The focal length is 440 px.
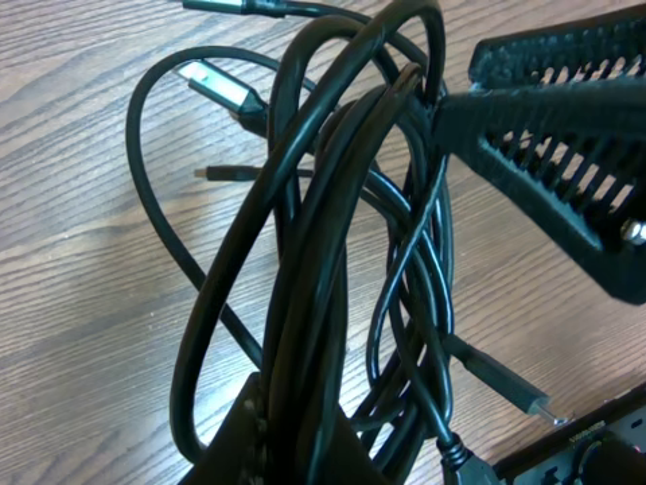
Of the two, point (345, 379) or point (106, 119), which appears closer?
point (106, 119)

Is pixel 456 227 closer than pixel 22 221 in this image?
No

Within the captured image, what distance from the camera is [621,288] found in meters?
0.129

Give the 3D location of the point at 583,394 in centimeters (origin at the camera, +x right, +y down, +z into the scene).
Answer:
(28.2, 16.5, 48.8)

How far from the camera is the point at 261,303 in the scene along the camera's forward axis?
37.1cm

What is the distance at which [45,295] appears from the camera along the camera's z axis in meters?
0.320

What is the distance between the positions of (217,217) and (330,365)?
0.943 feet

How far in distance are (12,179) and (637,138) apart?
0.362 metres

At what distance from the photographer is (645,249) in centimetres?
12.1

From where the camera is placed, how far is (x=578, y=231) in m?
0.129

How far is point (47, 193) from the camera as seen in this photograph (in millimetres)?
314

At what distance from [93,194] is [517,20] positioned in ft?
1.326

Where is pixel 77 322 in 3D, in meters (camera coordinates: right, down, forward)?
(-0.192, 0.063, 0.329)

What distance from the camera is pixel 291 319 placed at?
3.21 inches

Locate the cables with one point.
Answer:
(330, 256)

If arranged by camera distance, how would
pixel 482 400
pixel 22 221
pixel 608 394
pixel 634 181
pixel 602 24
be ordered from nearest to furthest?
1. pixel 634 181
2. pixel 602 24
3. pixel 22 221
4. pixel 482 400
5. pixel 608 394

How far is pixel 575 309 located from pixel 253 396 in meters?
0.483

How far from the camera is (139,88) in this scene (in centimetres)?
32.5
